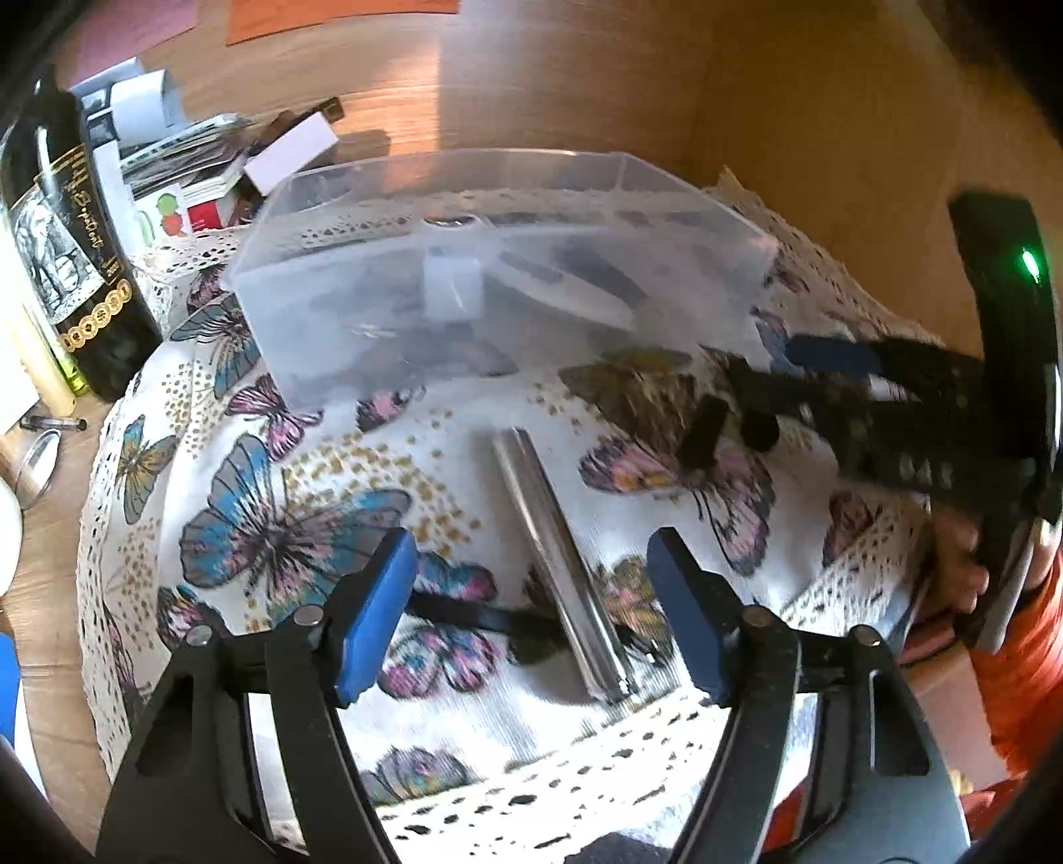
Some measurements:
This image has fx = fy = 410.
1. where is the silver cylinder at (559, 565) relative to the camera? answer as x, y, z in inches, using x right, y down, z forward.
(0.3, 1.7, 4.8)
